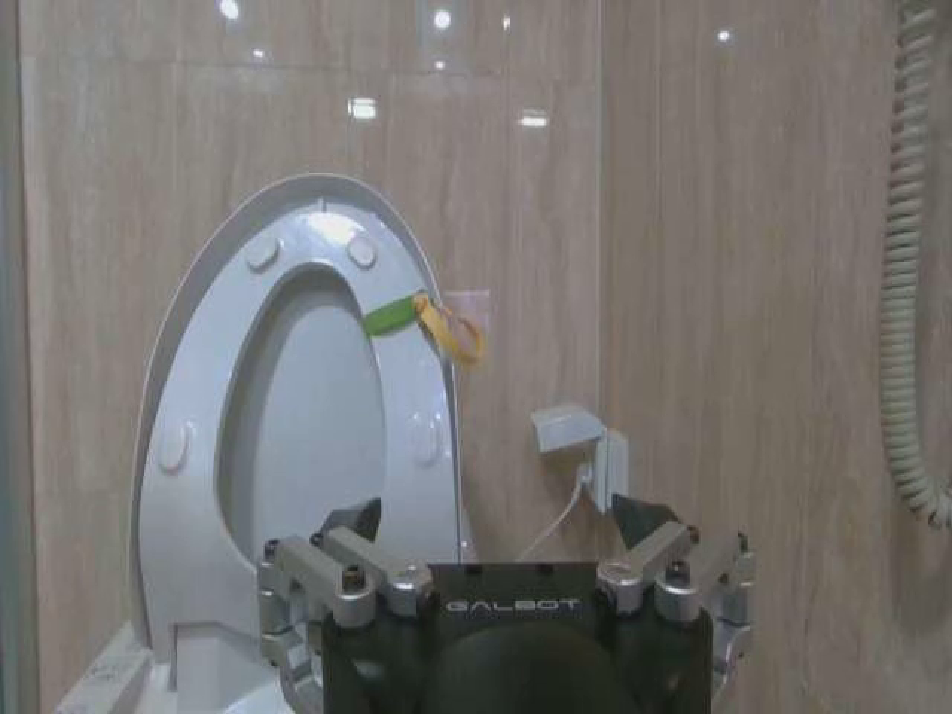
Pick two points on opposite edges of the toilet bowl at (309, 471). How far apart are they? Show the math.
True span ≈ 39.3 cm
Edges: (138, 427), (462, 511)
Span in the image = sqrt((462 - 138)^2 + (511 - 427)^2) = 335 px
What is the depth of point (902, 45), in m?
0.300
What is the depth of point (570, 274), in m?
0.960
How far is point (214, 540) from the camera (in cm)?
55.8
